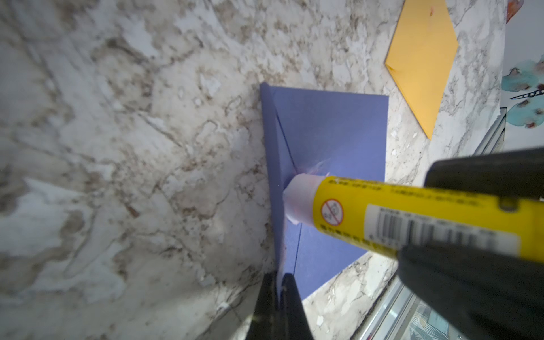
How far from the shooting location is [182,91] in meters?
0.066

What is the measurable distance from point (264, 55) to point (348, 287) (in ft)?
0.494

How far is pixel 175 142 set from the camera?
67mm

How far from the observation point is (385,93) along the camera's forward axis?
0.453 ft

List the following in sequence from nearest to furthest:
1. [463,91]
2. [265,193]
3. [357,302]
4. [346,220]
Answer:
1. [346,220]
2. [265,193]
3. [357,302]
4. [463,91]

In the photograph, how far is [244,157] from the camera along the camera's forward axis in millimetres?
82

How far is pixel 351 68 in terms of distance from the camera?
0.115 metres

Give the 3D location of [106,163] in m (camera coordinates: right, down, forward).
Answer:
(-0.050, -0.003, 0.057)

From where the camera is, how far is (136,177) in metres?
0.061

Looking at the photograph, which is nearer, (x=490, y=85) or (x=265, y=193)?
(x=265, y=193)

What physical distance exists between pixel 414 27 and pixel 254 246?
19.3 cm

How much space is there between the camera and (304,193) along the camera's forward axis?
82 mm

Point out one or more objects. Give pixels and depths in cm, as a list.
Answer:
- blue envelope (332, 133): 10.5 cm

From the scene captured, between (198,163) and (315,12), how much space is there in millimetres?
90

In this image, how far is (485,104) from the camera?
30.8 centimetres

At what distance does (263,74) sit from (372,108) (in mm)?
82

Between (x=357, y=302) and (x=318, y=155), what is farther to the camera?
(x=357, y=302)

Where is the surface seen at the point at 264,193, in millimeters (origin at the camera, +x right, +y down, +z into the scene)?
(-5, 9, 90)
